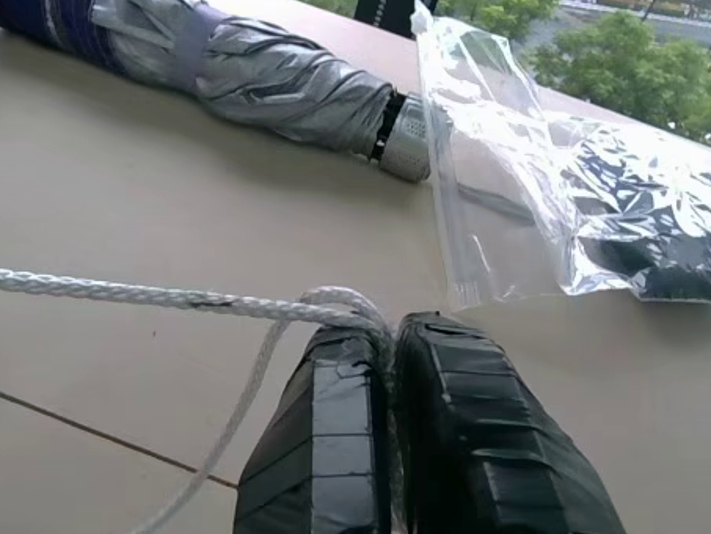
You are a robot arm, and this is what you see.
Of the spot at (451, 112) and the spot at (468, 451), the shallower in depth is the spot at (468, 451).
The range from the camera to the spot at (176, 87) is 28.7 centimetres.
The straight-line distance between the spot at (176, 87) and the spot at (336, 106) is 7.9 centimetres.
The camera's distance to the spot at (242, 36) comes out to 26.8 centimetres.
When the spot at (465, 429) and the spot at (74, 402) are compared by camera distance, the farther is the spot at (74, 402).
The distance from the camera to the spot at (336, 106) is 27.1 centimetres.
